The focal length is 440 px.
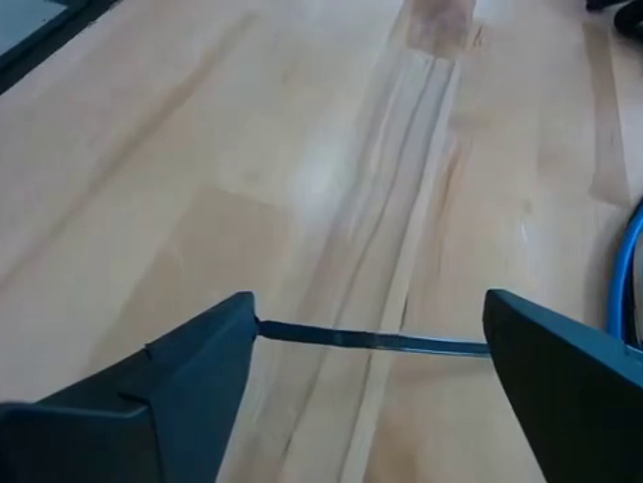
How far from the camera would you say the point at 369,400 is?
0.136 m

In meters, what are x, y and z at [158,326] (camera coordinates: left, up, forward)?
(0.054, -0.028, 0.146)

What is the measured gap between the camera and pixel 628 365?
0.065 m

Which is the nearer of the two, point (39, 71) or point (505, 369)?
point (505, 369)

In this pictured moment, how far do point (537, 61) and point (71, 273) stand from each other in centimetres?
26.9

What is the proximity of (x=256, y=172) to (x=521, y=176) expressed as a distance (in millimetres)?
122

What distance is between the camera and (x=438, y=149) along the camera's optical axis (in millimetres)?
205

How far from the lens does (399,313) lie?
0.154 metres

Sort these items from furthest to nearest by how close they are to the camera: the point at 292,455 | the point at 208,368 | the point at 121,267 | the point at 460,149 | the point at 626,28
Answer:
the point at 626,28
the point at 460,149
the point at 121,267
the point at 292,455
the point at 208,368

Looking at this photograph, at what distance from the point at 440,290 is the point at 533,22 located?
0.228m

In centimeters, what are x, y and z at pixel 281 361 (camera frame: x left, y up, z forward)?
(1.3, -3.9, 14.2)

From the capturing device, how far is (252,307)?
10.1 centimetres

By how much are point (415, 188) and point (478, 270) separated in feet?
0.151

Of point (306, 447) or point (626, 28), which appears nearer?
point (306, 447)

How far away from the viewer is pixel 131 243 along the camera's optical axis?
164 mm

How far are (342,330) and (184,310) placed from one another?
2.13 inches

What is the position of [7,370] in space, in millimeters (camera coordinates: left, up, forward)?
(94, -39, 134)

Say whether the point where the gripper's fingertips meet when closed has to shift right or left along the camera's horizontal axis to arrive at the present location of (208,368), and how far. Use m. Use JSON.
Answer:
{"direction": "left", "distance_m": 0.036}

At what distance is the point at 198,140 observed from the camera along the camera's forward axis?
0.642 ft

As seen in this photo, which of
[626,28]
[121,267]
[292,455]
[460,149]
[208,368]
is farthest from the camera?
[626,28]

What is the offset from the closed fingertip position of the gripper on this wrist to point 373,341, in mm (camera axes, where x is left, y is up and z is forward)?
(-1, -15, 39)

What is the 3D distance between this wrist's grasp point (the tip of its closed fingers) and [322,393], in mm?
44

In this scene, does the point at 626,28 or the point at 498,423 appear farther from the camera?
the point at 626,28

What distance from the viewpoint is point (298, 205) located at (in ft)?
0.589

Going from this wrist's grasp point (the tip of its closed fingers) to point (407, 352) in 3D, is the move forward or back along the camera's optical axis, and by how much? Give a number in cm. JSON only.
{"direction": "forward", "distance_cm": 3.8}

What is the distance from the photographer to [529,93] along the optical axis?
0.236 metres

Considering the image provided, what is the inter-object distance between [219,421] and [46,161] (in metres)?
0.149
